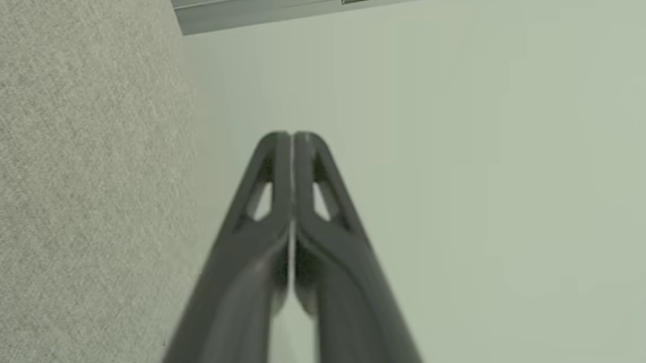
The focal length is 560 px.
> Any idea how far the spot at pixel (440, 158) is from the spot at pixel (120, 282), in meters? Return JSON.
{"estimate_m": 0.638}
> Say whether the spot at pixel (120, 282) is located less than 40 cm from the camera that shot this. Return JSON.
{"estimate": true}
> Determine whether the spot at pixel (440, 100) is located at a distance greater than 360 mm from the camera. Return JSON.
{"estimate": true}
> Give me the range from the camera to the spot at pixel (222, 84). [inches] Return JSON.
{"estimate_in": 30.3}
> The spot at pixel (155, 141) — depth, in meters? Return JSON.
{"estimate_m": 0.323}
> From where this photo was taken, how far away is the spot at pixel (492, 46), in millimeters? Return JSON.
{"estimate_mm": 728}
